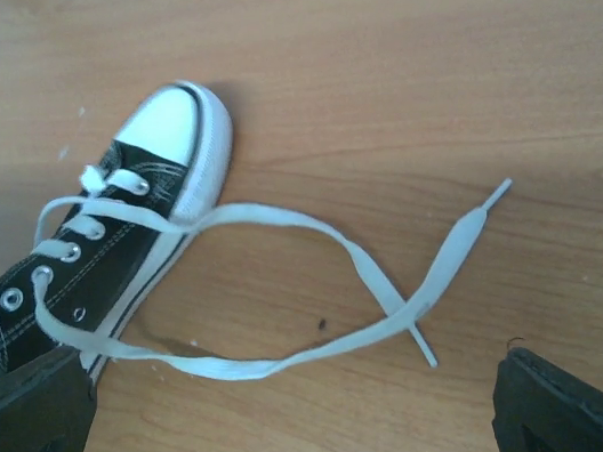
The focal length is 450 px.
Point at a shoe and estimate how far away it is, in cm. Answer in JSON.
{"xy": [163, 167], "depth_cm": 24.7}
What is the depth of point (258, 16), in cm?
32.2
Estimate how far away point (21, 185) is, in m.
0.370
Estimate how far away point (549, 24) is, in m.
0.224
